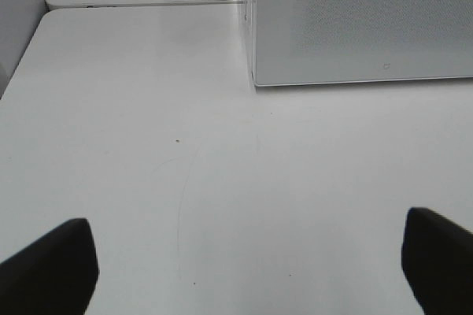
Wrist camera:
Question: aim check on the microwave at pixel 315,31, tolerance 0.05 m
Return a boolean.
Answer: false

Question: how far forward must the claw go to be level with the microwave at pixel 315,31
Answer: 39.3 cm

